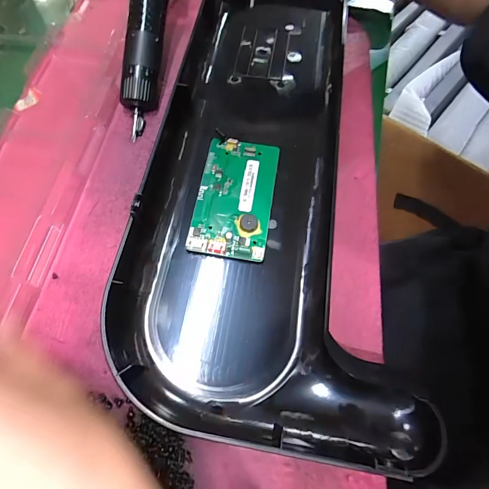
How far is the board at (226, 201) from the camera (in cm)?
28.6
